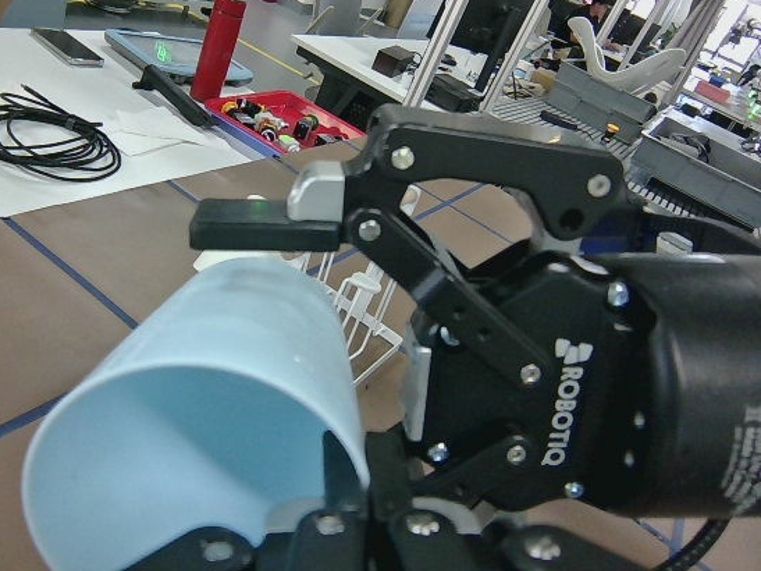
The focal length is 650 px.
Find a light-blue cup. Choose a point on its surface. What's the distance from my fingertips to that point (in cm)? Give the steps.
Where the fingertips would meet: at (369, 471), depth: about 16.0 cm
Light-blue cup: at (196, 425), depth: about 18.2 cm
Forward = object depth - fingertip depth = 18.2 - 16.0 = 2.2 cm
Right of the fingertips: about -4.7 cm
Down from the fingertips: about -0.5 cm
Straight-line distance = sqrt(forward^2 + right^2 + down^2) = sqrt(2.2^2 + (-4.7)^2 + (-0.5)^2) = 5.2 cm
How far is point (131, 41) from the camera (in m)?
1.441
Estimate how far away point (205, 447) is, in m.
0.180
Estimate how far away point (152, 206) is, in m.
0.803
